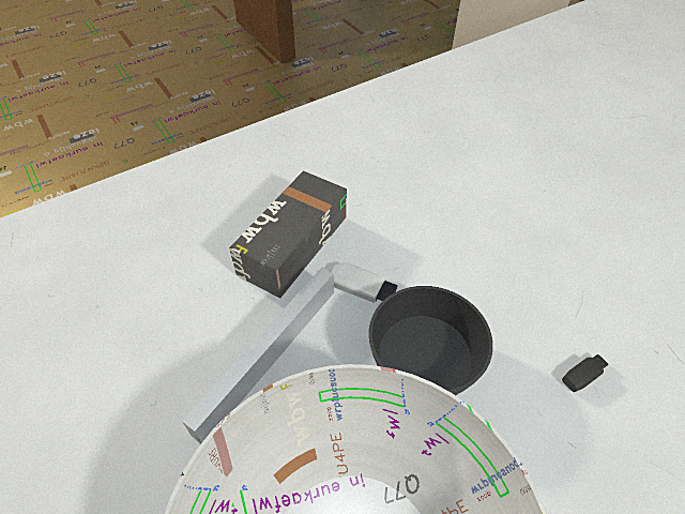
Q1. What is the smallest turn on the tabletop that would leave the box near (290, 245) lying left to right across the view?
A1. roughly 59°

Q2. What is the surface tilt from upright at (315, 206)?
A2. roughly 90°

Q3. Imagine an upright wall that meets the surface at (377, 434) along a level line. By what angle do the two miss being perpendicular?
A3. roughly 51°

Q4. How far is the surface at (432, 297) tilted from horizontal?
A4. roughly 78°

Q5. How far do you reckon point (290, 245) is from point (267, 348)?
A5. roughly 6.8 centimeters

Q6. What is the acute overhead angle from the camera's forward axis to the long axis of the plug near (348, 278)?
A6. roughly 65°

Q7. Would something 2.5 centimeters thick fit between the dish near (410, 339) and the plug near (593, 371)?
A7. yes

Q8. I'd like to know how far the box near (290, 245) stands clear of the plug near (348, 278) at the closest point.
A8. roughly 1.8 centimeters

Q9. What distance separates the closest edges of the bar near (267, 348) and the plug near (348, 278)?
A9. roughly 0.3 centimeters

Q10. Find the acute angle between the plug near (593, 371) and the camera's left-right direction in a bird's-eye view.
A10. roughly 33°

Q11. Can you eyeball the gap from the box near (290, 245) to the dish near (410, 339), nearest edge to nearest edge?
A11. roughly 6.4 centimeters

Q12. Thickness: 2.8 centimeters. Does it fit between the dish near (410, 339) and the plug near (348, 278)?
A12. no

